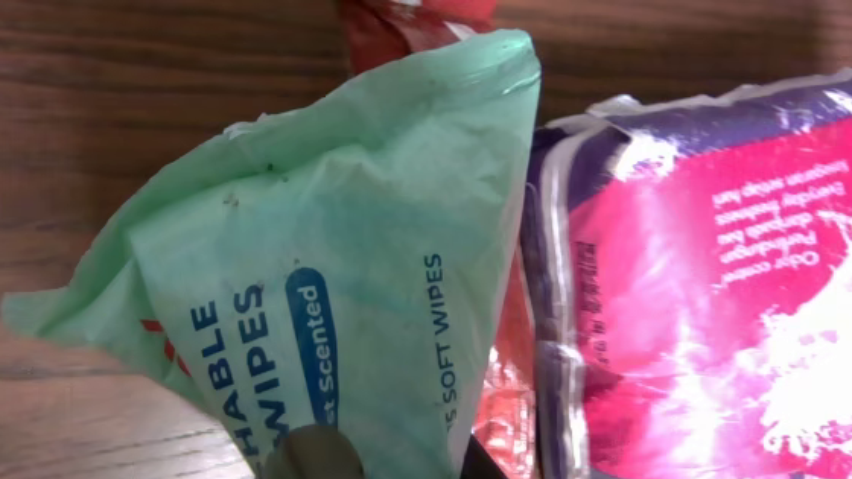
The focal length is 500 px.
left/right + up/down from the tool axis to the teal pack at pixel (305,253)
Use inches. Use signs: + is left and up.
[0.4, 1.8]
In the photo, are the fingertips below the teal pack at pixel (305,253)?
yes
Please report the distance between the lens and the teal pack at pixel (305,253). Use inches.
2.7
